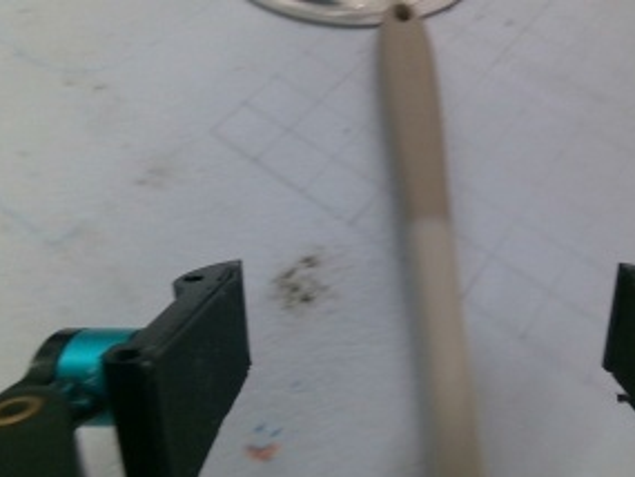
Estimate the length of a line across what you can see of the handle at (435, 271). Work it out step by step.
Real size ≈ 1.7 cm
Endpoints: (411, 275), (458, 269)
Apparent size = √((458 − 411)² + (275 − 269)²) = 47 px
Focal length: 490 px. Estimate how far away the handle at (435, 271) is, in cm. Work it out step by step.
Depth = focal length × real size ÷ apparent size = 490 × 1.7 ÷ 47 = 17.7 cm
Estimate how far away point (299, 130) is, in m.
0.197
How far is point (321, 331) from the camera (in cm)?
15.9
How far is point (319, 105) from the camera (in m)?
0.203
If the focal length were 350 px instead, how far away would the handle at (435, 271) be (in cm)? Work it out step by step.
Depth = focal length × real size ÷ apparent size = 350 × 1.7 ÷ 47 = 12.7 cm
